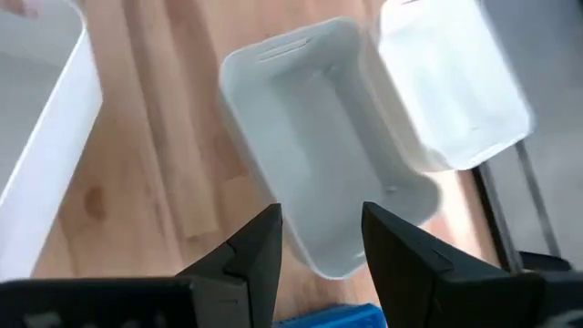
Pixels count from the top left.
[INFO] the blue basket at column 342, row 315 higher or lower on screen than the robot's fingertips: Lower.
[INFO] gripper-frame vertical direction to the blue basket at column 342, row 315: Down.
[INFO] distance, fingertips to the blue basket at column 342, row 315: 23 cm.
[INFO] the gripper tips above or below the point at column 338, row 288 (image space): Above.
